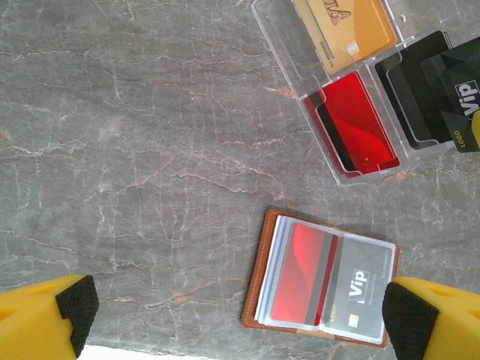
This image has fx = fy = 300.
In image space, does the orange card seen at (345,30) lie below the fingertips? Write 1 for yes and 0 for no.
0.
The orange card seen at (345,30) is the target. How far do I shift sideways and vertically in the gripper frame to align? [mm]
The alignment correction needed for the orange card seen at (345,30) in the tool frame is 90 mm right and 79 mm up.
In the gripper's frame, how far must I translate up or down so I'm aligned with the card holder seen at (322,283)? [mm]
The up/down offset of the card holder seen at (322,283) from the tool axis, in the tool frame, is 133 mm down.
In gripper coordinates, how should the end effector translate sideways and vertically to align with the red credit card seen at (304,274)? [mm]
To line the gripper up with the red credit card seen at (304,274) in its own frame, it should move 58 mm right and 120 mm down.
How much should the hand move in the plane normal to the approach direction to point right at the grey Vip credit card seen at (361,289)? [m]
The gripper should go 0.119 m right and 0.147 m down.
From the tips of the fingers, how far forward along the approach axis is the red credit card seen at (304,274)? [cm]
Estimated 13.5 cm.
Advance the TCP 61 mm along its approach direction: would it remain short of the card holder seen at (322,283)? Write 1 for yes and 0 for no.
1
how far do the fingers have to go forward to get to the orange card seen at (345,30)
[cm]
Around 21.7 cm forward.
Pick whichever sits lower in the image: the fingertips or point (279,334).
Point (279,334) is lower in the image.
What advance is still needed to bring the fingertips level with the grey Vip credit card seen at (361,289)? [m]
About 0.143 m along the axis.
